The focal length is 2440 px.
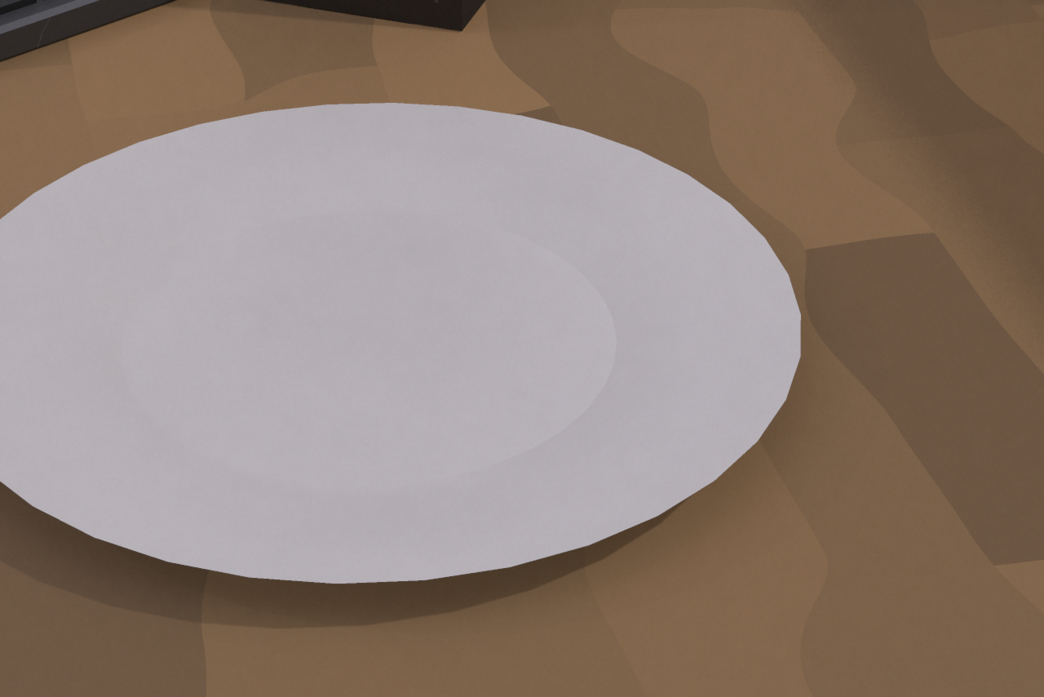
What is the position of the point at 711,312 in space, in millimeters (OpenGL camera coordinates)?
(57, 11, -733)

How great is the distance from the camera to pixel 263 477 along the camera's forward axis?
673 mm

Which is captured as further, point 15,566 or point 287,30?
point 287,30

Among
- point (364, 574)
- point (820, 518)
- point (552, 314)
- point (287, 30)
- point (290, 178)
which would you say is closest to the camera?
point (364, 574)

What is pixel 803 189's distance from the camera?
817 mm

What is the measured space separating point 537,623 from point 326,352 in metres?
0.134

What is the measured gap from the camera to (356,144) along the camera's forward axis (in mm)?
815

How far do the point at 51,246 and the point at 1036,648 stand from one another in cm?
32.7

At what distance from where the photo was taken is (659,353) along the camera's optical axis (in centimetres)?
72.0

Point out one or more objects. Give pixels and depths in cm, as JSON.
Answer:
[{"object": "plate", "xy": [380, 342], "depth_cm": 73.1}]

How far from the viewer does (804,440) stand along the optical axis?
0.698 m

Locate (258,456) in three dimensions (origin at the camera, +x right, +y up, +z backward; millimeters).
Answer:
(-74, -30, -682)

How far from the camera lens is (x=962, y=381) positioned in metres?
0.724

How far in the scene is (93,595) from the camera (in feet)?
2.093

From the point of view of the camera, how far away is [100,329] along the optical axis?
2.399 feet

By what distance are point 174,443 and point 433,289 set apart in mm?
109

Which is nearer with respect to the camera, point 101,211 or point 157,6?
point 101,211

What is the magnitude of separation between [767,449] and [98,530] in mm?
190
